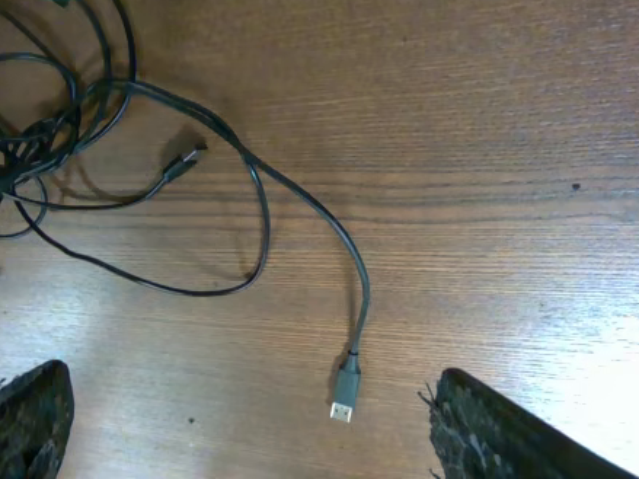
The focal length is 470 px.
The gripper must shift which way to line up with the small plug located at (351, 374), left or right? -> right
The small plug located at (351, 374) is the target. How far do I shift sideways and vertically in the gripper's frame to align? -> 5.7 centimetres right, 14.1 centimetres down
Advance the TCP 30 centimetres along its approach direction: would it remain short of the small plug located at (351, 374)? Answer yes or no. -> no
